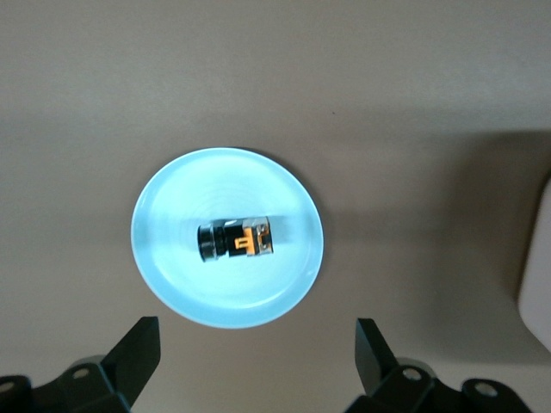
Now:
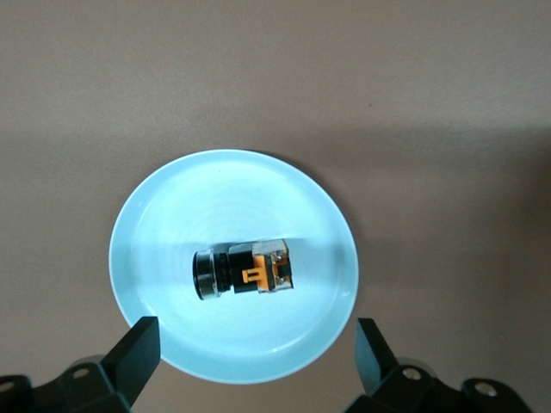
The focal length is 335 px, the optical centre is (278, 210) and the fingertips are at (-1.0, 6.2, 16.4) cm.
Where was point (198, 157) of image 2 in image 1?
[200, 154]
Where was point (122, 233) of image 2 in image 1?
[141, 213]
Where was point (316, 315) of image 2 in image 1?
[291, 274]
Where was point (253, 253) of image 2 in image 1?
[243, 226]
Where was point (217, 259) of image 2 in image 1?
[215, 231]
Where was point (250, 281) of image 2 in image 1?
[241, 248]
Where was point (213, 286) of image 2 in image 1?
[212, 251]
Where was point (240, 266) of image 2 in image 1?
[233, 236]
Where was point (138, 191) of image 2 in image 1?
[153, 180]
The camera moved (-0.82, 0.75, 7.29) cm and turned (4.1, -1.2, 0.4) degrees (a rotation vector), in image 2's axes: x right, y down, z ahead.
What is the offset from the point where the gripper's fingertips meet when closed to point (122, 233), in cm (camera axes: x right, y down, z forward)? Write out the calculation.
Same point in image 1: (141, 213)
Lens distortion: small
Corrected for the turn = (141, 213) rotated by (-4.1, 1.2, -0.4) degrees = (149, 238)
Shift in x = 149 - 122 = 27 px
Pixels from centre = 149 - 278 = -129 px
Depth = (focal length · move right - pixels from centre · move ahead) / shift = (335 · (-0.82) - (-129) · 7.29) / 27 = (-274.7 - (-940.41)) / 27 = 665.71 / 27 = 24.7 cm
Right of the camera = (x - centre x) · depth / focal length = (122 - 278) · 24.7 / 335 = -11.5 cm
Down from the camera = (y - centre y) · depth / focal length = (233 - 210) · 24.7 / 335 = 1.7 cm
Offset = (right, down, depth) - fingertips = (-11.5, 1.7, 24.7) - (-1.0, 6.2, 16.4) = (-10.5, -4.5, 8.3) cm
Would closing now pinch that exact spot? no
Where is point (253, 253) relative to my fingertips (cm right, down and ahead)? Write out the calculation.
Same point in image 1: (243, 226)
Lens distortion: small
Corrected for the turn = (243, 226) rotated by (-4.1, 1.2, -0.4) degrees = (250, 250)
Shift in x = 250 - 253 = -3 px, too small to triangulate
Depth by eye ≈ 22.8 cm
Right of the camera = (x - centre x) · depth / focal length = (253 - 278) · 22.8 / 335 = -1.7 cm
Down from the camera = (y - centre y) · depth / focal length = (253 - 210) · 22.8 / 335 = 2.9 cm
Offset = (right, down, depth) - fingertips = (-1.7, 2.9, 22.8) - (-1.0, 6.2, 16.4) = (-0.7, -3.3, 6.4) cm
Would closing now pinch that exact spot? no
